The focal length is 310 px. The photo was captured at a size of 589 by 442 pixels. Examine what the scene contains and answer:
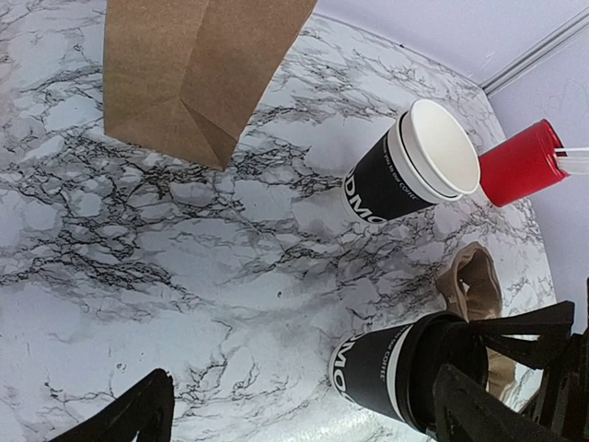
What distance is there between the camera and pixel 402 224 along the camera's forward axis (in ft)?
1.171

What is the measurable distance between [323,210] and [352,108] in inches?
6.46

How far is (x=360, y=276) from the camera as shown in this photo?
12.03 inches

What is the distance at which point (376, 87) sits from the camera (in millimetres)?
431

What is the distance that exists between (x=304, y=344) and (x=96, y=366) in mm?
173

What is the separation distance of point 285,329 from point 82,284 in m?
0.170

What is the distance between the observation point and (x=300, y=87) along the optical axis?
35.6cm

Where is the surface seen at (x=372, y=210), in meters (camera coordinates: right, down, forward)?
(0.069, -0.016, 0.293)

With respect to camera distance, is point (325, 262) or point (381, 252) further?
point (381, 252)

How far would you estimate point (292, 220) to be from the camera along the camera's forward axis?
291mm

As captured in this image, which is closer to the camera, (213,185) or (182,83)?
(182,83)

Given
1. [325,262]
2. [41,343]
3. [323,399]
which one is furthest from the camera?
[325,262]

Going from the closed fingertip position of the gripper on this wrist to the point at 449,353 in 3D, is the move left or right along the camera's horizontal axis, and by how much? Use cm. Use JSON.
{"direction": "right", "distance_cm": 9.2}

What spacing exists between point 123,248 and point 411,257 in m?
0.299

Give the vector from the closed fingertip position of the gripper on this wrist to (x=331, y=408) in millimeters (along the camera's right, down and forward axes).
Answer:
(28, 110, 155)

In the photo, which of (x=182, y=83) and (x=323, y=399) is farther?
(x=323, y=399)

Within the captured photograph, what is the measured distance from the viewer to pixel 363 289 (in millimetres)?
303

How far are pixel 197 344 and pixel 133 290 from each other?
0.211 feet

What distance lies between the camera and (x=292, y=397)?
23.7cm

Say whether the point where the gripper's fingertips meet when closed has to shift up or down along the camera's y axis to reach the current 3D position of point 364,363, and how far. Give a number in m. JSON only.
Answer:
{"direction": "down", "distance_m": 0.044}

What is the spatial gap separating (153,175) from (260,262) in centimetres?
12.1

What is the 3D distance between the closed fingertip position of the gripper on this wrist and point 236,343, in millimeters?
155

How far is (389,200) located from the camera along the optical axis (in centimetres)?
26.8

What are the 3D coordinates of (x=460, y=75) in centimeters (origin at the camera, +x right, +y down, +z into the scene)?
(39.0, -36.7, 62.6)

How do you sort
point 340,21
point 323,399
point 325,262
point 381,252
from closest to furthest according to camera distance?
point 323,399
point 325,262
point 381,252
point 340,21

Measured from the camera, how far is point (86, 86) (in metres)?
0.236

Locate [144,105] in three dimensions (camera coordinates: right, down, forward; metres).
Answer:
(-0.118, -0.092, 0.204)
